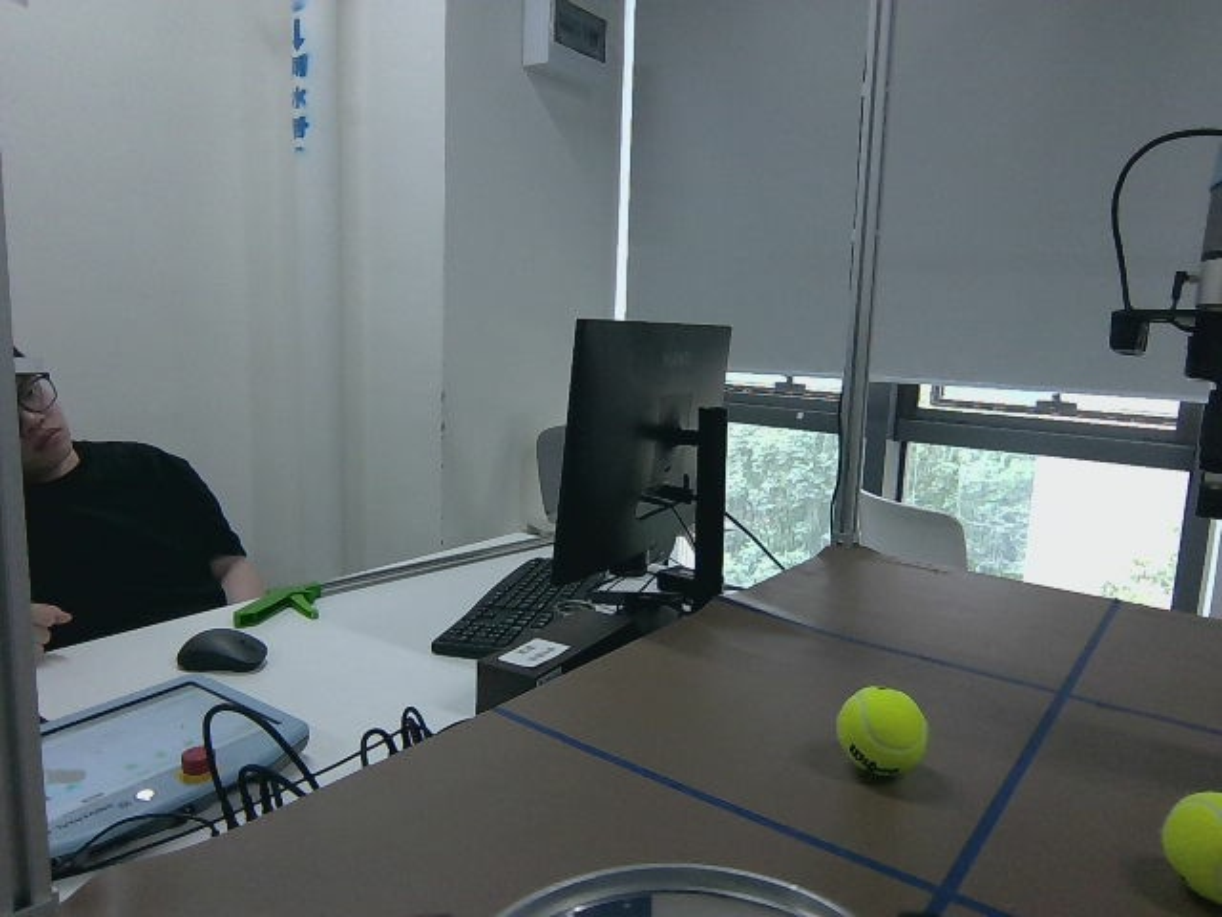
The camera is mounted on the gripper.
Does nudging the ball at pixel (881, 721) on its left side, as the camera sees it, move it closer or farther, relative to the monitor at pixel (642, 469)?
Farther.
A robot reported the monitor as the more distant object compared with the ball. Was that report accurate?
Yes.
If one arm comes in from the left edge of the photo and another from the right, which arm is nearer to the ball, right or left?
Right.
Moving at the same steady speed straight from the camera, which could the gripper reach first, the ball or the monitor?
The ball.
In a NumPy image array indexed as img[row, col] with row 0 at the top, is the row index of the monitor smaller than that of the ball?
Yes.
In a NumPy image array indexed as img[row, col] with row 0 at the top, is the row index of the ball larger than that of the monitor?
Yes.
